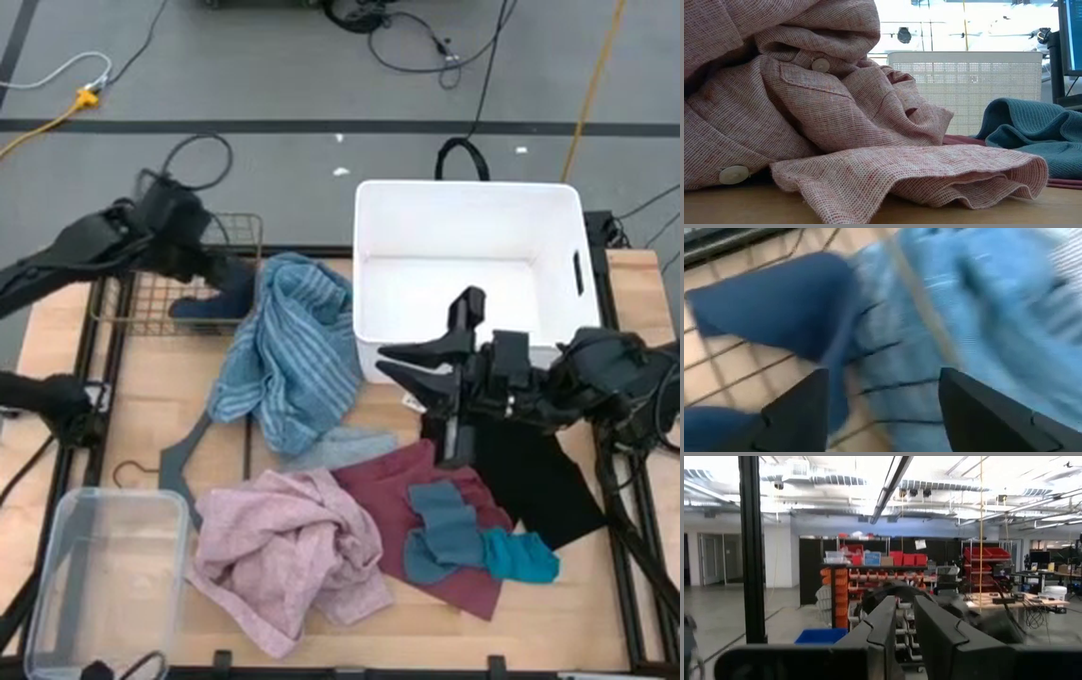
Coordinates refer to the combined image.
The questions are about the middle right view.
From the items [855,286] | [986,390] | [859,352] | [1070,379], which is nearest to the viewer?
[986,390]

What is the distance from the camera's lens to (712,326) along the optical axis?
0.805 ft

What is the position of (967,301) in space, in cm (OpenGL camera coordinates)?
(4.2, 2.0, -18.0)

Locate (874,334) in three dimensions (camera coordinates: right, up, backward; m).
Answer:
(-0.006, 0.004, -0.225)

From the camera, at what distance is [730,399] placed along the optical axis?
25.1 cm

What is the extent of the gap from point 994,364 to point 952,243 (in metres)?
0.068

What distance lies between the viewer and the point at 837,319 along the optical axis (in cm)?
22.0

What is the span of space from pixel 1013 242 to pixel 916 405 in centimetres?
11.3

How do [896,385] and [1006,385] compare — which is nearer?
[1006,385]

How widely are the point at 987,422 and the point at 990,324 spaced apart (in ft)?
0.366

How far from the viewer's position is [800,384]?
0.092m

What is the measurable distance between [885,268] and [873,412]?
0.116m

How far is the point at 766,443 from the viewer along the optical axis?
6.1cm

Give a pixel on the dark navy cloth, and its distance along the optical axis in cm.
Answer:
[782, 311], 22.1 cm

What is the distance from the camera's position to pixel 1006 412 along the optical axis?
7.8 centimetres

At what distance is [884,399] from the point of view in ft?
0.822

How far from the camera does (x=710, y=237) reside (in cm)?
25.5

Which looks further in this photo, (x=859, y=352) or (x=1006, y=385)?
(x=859, y=352)
